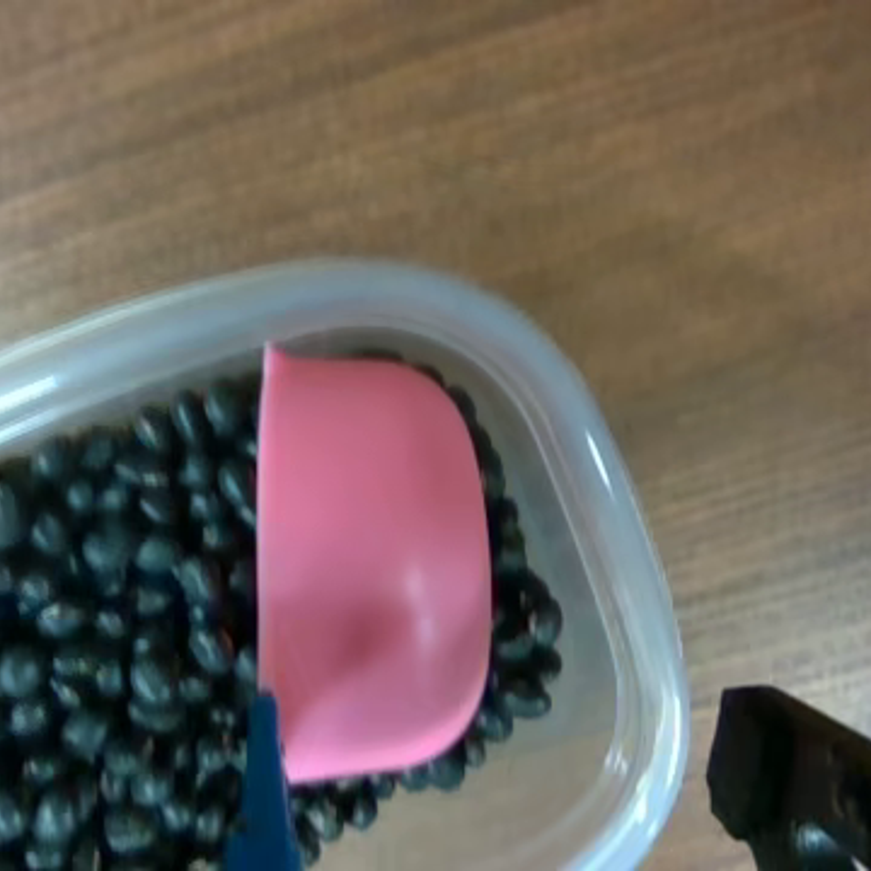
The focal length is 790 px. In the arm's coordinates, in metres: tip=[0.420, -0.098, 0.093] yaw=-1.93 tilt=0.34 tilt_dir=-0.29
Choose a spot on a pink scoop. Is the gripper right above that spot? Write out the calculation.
Pink scoop: at (371, 528)
Spot straight below the gripper: (359, 643)
Gap right in the picture: about 0.002 m
Gap up in the picture: about 0.018 m
Picture right, in the arm's axes = (cos(yaw), sin(yaw)) = (cos(-1.93), sin(-1.93)) = (-0.352, -0.936)
Picture up, in the arm's axes = (-sin(yaw), cos(yaw)) = (0.936, -0.352)
Move = gap right * picture right + gap up * picture up = 0.002 * (-0.352, -0.936) + 0.018 * (0.936, -0.352) = (0.016, -0.008) m
Target = tip + move = (0.420, -0.098) + (0.016, -0.008) = (0.436, -0.106) m
Length of the move = sqrt(0.016^2 + (-0.008)^2) = 0.018 m
Lined up (within 0.02 m)? 0.018 < 0.02, so yes
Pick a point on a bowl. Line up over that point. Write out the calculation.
Bowl: at (564, 806)
Spot straight below the gripper: (359, 643)
Gap right in the picture: about 0.052 m
Gap up in the picture: about -0.071 m
Picture right, in the arm's axes = (cos(yaw), sin(yaw)) = (cos(-1.93), sin(-1.93)) = (-0.352, -0.936)
Picture up, in the arm's axes = (-sin(yaw), cos(yaw)) = (0.936, -0.352)
Move = gap right * picture right + gap up * picture up = 0.052 * (-0.352, -0.936) + (-0.071) * (0.936, -0.352) = (-0.085, -0.024) m
Target = tip + move = (0.420, -0.098) + (-0.085, -0.024) = (0.335, -0.122) m
Length of the move = sqrt((-0.085)^2 + (-0.024)^2) = 0.088 m
Lined up already (within 0.02 m)? 0.088 >= 0.02, so no
